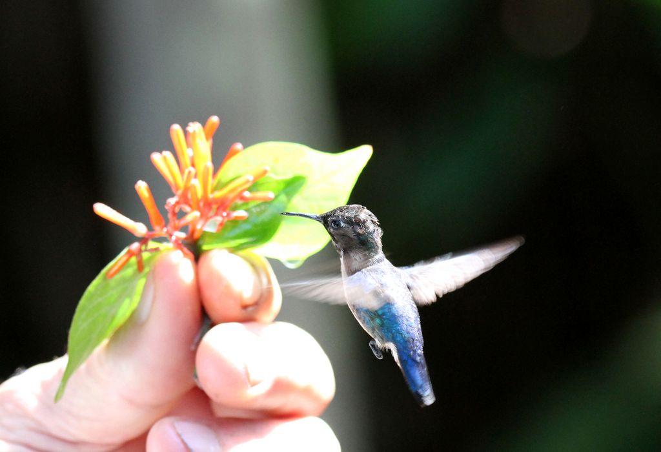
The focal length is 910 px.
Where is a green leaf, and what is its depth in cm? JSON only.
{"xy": [105, 310], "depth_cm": 19.6}
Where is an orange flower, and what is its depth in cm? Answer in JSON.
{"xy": [186, 194], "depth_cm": 19.9}
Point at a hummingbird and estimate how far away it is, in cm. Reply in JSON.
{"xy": [392, 287], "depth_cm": 21.3}
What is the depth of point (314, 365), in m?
0.24
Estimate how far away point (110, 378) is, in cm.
22.6
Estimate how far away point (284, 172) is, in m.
0.21
